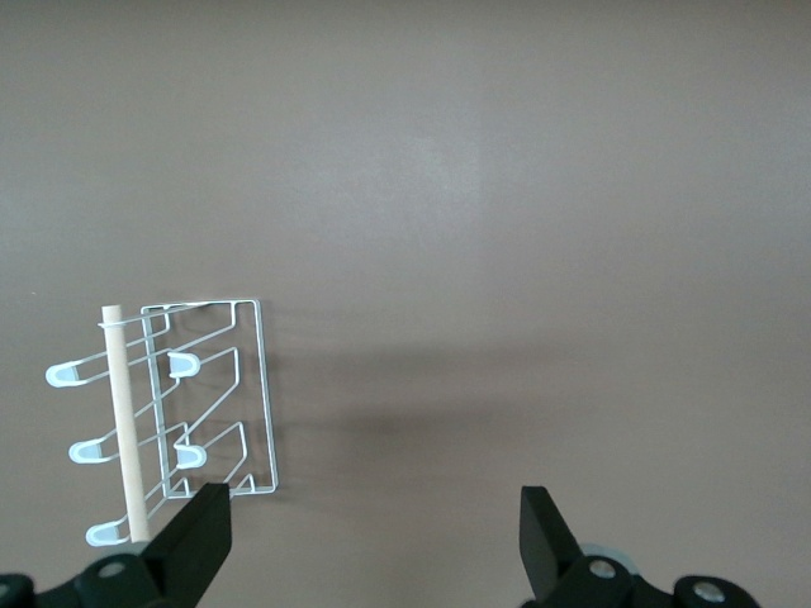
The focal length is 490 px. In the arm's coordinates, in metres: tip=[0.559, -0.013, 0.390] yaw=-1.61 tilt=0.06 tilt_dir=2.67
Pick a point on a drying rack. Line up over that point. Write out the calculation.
Drying rack: pixel (184, 461)
Going straight down, the gripper lands at: (409, 315)
Error right in the image ≈ -0.195 m
Error up in the image ≈ -0.105 m
Image right, in the arm's axes = (cos(yaw), sin(yaw)) = (cos(-1.61), sin(-1.61)) = (-0.039, -0.999)
Image up, in the arm's axes = (-sin(yaw), cos(yaw)) = (0.999, -0.039)
Move = error right * image right + error up * image up = -0.195 * (-0.039, -0.999) + (-0.105) * (0.999, -0.039) = (-0.097, 0.199) m
Goal = tip + move = (0.559, -0.013) + (-0.097, 0.199) = (0.462, 0.186) m
Length of the move = sqrt((-0.097)^2 + 0.199^2) = 0.221 m
Lined up before moving (within 0.02 m)? 0.221 >= 0.02, so no
